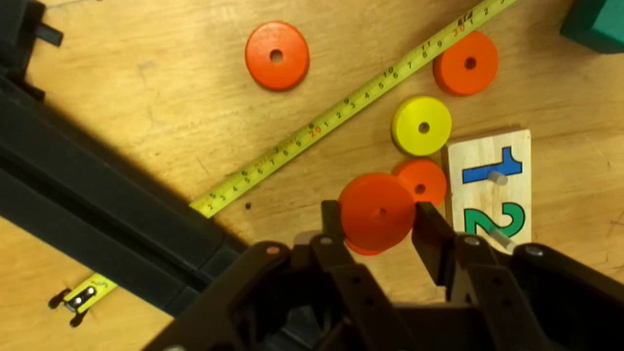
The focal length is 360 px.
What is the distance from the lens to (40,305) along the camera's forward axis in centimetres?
24.9

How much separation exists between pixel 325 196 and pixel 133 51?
144mm

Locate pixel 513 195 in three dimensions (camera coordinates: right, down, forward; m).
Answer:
(0.131, 0.012, 0.235)

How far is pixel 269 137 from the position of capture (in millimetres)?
225

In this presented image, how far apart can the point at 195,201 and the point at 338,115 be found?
105 millimetres

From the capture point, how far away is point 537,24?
0.709ft

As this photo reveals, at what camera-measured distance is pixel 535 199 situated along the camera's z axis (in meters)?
0.250

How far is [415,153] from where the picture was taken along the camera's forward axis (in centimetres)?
22.4

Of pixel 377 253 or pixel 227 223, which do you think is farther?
pixel 227 223

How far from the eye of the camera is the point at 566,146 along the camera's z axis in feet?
0.789

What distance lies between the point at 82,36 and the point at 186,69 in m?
0.059

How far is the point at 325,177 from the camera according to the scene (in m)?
0.235

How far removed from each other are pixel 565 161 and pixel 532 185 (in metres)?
0.026

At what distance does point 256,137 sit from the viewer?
225 mm

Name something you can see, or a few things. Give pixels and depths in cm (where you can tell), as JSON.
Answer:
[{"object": "orange ring", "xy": [376, 199]}, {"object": "long black bar", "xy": [97, 181], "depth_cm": 19.9}]

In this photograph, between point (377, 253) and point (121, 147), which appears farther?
point (121, 147)

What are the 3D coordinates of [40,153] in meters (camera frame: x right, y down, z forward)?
(-0.147, -0.013, 0.192)

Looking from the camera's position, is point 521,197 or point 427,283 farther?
point 427,283
